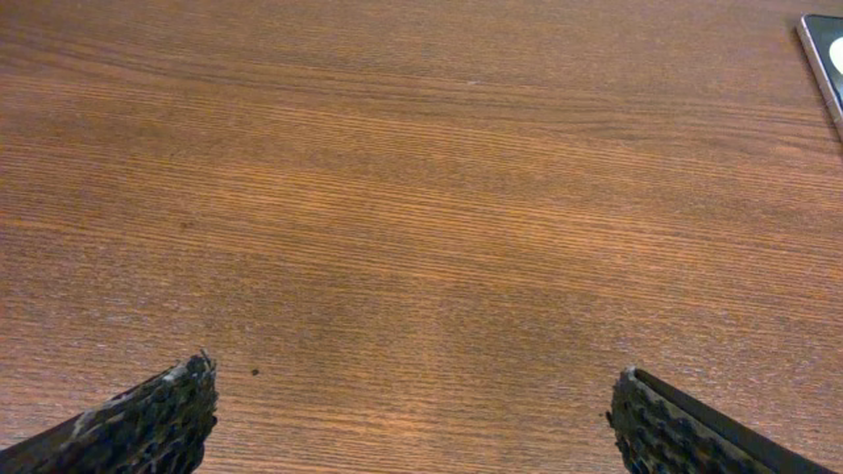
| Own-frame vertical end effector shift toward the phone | Up. |
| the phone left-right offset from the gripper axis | 28.0 cm right. |
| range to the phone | 29.8 cm. |
